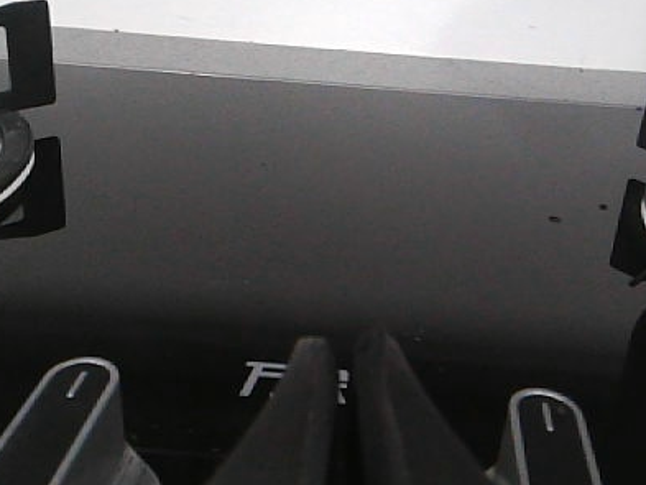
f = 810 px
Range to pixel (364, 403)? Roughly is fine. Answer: approx. 10 centimetres
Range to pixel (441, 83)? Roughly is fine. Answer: approx. 50 centimetres
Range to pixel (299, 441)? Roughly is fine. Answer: approx. 9 centimetres
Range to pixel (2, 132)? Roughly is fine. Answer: approx. 37 centimetres
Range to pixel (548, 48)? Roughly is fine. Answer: approx. 55 centimetres
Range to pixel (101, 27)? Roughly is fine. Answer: approx. 56 centimetres
